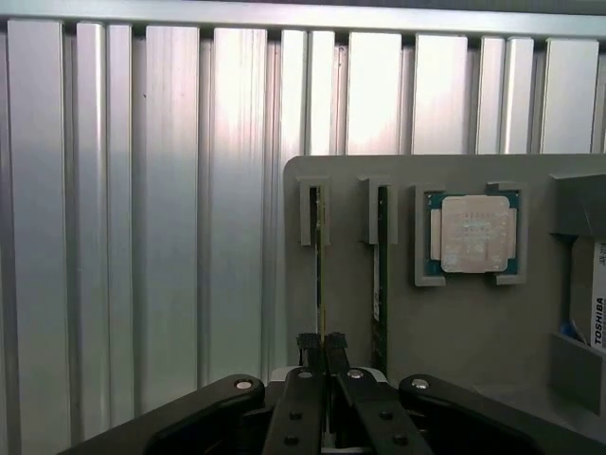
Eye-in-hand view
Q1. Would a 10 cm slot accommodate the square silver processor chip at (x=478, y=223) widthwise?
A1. yes

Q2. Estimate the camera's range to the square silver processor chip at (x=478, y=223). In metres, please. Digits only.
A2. 0.206

